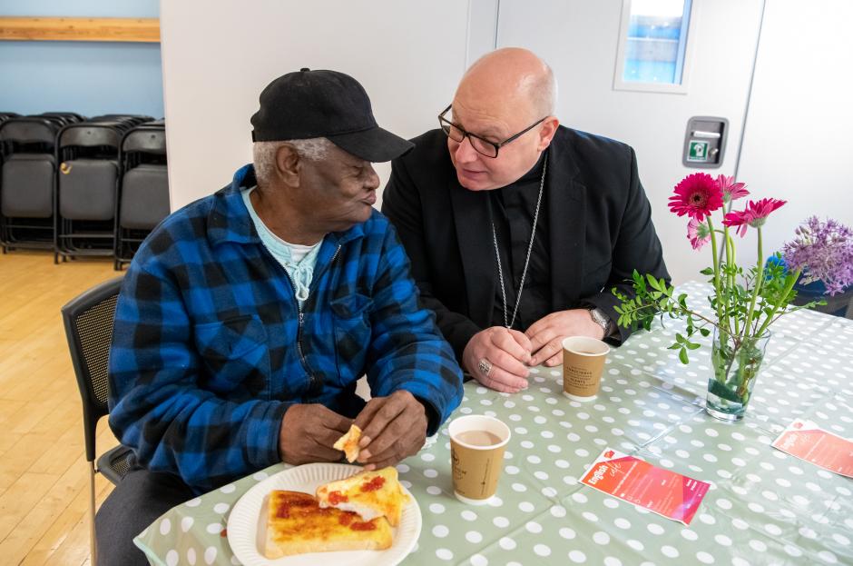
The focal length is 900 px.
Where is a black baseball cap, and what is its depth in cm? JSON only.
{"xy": [324, 115], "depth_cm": 131.7}
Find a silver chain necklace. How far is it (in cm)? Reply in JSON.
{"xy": [526, 259], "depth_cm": 181.7}
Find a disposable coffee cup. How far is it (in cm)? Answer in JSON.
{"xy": [476, 457], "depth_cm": 111.5}
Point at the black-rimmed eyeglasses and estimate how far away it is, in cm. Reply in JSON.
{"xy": [476, 139], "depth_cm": 163.6}
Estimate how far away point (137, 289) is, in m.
1.302
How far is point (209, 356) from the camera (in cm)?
136.5
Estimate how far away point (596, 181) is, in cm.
179.2
